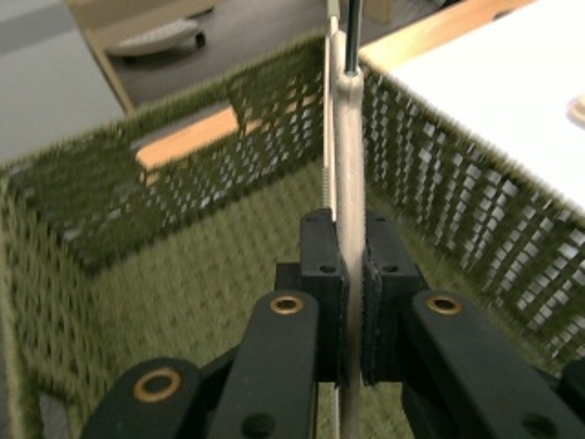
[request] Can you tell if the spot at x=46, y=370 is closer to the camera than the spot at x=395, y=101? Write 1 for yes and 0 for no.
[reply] 1
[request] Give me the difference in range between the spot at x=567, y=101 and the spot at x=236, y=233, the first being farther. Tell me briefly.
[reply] by 6 cm
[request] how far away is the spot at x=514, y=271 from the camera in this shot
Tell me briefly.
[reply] Roughly 24 cm.
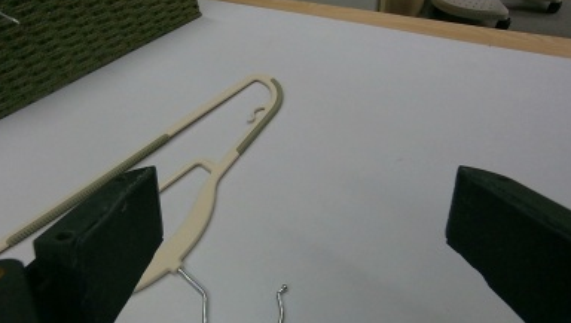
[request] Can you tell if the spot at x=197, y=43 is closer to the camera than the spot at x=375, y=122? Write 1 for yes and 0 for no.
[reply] 0
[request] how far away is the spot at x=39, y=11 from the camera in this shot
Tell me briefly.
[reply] Roughly 36 cm.
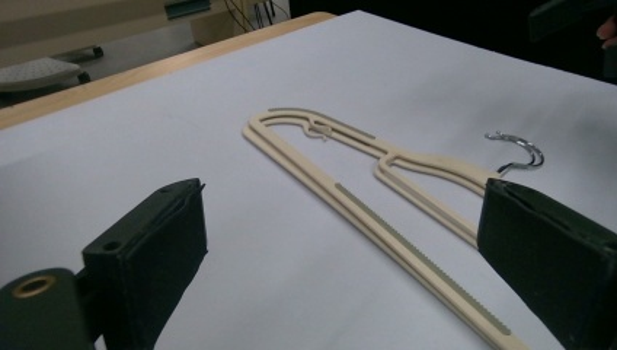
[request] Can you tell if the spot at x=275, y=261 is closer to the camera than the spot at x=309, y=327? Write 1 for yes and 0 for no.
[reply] 0
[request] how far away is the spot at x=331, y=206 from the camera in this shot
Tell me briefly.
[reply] Roughly 26 cm.
